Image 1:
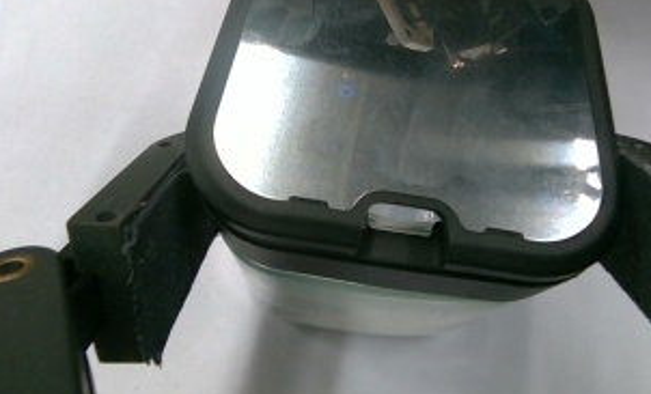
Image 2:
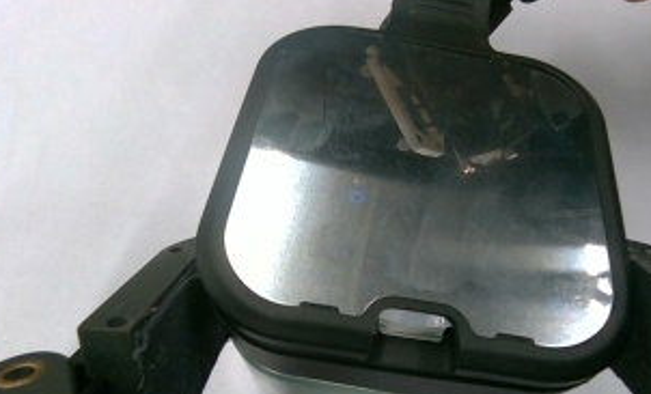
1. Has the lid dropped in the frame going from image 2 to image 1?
No
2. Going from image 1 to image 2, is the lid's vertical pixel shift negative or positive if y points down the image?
Positive
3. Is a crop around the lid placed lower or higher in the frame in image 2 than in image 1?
Lower
